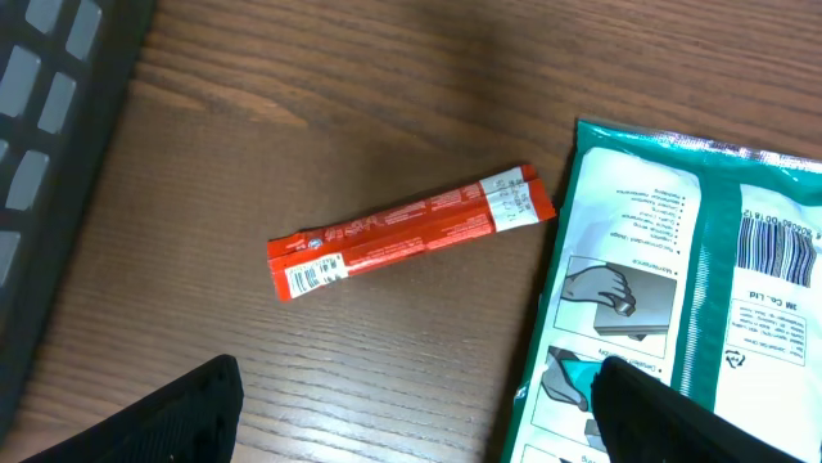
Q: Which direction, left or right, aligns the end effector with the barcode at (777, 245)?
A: Right.
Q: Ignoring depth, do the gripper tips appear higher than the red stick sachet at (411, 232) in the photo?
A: No.
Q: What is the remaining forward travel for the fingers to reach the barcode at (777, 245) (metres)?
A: 0.110 metres.
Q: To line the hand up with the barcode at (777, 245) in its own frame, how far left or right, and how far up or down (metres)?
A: Right: 0.180 metres and down: 0.023 metres.
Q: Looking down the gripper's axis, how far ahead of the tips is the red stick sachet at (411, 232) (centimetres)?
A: 13.1 centimetres.
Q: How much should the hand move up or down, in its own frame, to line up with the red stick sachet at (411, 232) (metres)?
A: Down: 0.027 metres.
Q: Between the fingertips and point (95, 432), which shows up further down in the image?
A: Point (95, 432).
